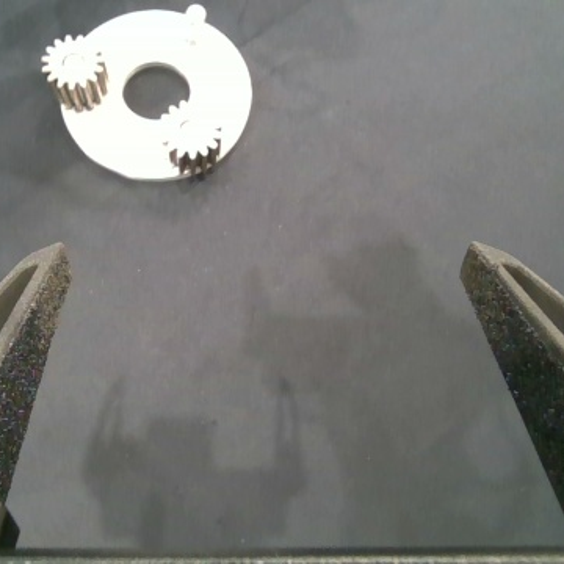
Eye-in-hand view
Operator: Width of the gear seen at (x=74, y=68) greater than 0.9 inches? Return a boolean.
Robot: True
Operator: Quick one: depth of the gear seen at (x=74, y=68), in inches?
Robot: 13.4 inches
